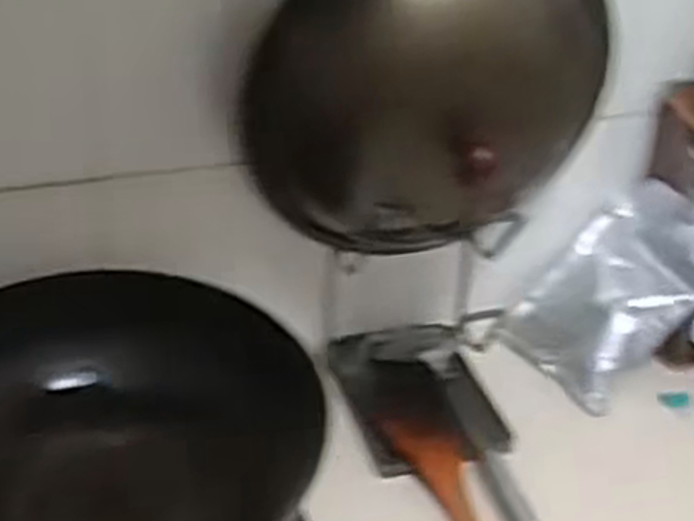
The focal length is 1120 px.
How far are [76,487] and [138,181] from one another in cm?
28.6

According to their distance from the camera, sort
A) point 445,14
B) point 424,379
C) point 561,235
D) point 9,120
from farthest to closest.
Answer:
point 561,235
point 424,379
point 9,120
point 445,14

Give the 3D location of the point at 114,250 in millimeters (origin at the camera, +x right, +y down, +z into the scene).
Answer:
(-209, -9, 1026)

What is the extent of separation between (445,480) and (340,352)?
181 millimetres

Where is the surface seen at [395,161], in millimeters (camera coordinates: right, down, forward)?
(41, -84, 946)

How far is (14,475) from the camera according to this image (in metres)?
0.847

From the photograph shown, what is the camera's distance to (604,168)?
1.186m

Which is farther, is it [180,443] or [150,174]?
[150,174]

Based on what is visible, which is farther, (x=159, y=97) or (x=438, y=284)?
(x=438, y=284)

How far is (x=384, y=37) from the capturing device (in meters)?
0.883

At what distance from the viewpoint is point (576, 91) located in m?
0.913

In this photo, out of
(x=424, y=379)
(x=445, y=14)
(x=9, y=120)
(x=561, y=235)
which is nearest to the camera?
(x=445, y=14)

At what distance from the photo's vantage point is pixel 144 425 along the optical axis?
868 millimetres

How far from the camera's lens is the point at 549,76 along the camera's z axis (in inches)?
35.14

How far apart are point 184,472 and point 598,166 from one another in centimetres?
57.0

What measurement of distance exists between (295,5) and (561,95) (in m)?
0.225

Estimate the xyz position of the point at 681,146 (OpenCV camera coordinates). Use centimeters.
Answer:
(34.2, -11.7, 113.6)

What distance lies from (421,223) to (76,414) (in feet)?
1.093

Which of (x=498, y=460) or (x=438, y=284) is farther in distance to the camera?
(x=438, y=284)

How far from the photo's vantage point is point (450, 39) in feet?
2.872

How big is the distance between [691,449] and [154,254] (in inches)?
21.18

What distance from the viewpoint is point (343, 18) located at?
2.888 feet

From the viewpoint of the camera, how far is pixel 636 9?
1.082 m
